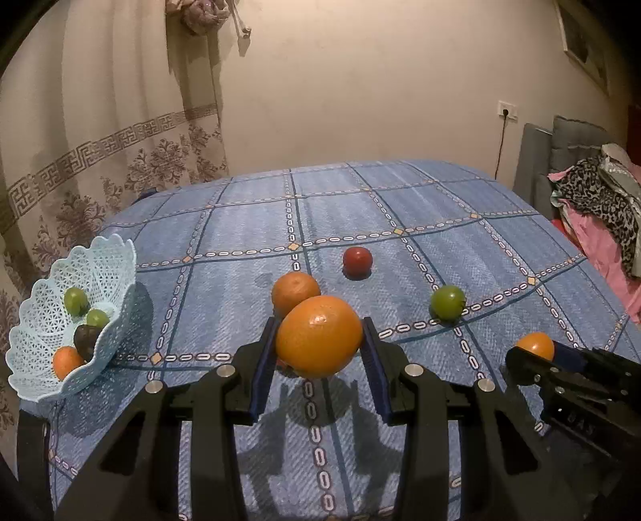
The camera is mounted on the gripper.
Query: The pale blue lattice basket seen at <116, 272> is the goal; which way does the orange fruit seen at <319, 337> move relative to the camera: farther or closer?
Result: Farther
Query: Moving the pale blue lattice basket seen at <116, 272> horizontally to reach the dark round fruit seen at <357, 259>: right or left?
Result: Right
Query: Is the orange fruit seen at <319, 337> narrow enough relative to a 66 mm gripper opening? Reply YES or NO.
Result: YES
Query: If the orange fruit seen at <319, 337> stays put, does the dark round fruit seen at <357, 259> need a nudge closer to the camera or farther from the camera to meet it?
Result: Closer
Query: In this wrist-camera shot, is the pale blue lattice basket seen at <116, 272> to the right or the left of the orange fruit seen at <319, 337>?
Result: Left
Query: Would a finger opening of 60 mm be too small for the dark round fruit seen at <357, 259>? Reply YES or NO.
Result: NO
